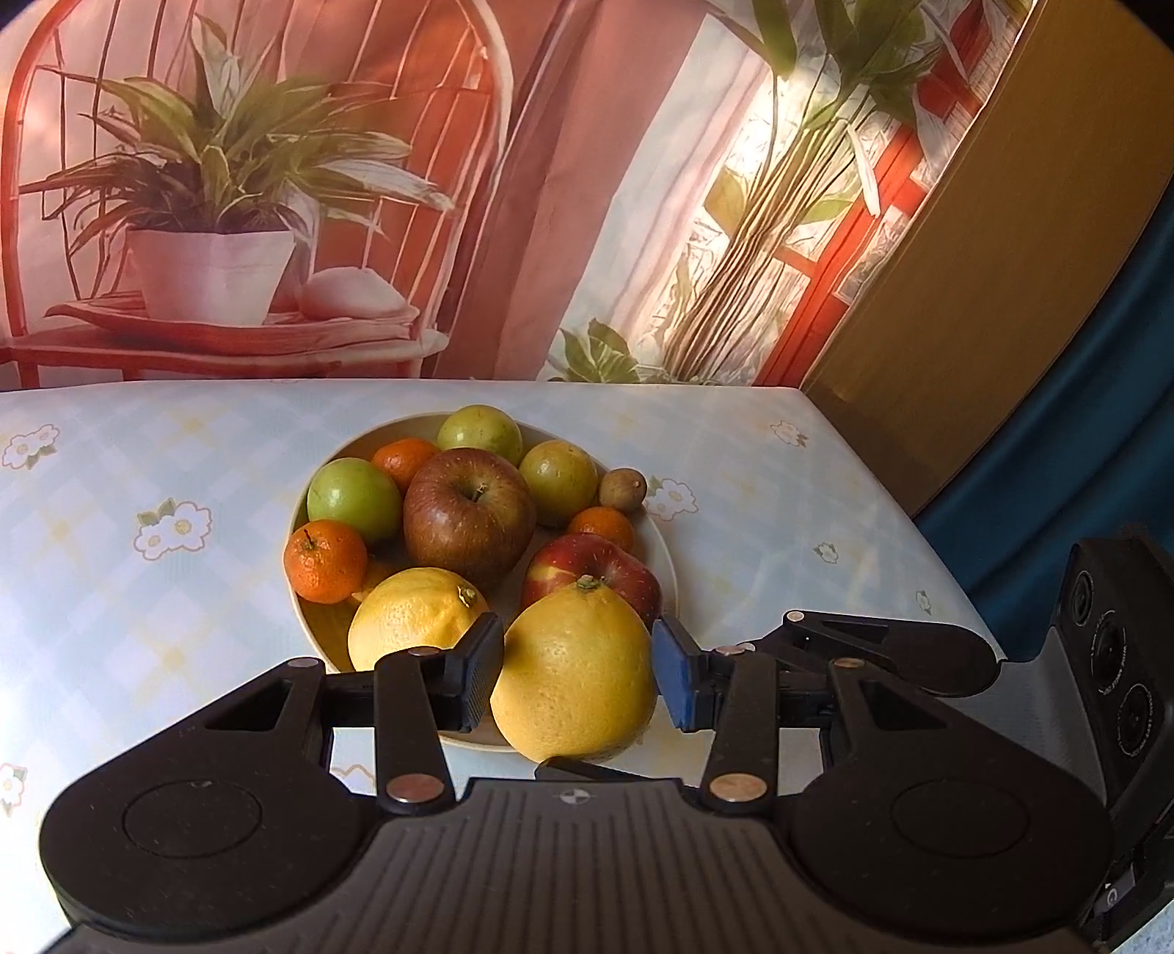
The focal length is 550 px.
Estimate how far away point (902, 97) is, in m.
0.381
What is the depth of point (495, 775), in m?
0.210
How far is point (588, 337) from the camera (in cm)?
54.7
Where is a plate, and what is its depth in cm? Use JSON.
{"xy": [328, 624], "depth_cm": 20.7}
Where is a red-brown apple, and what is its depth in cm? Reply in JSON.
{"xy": [569, 558], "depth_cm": 22.8}
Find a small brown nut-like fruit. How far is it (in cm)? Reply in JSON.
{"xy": [621, 488], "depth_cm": 29.5}
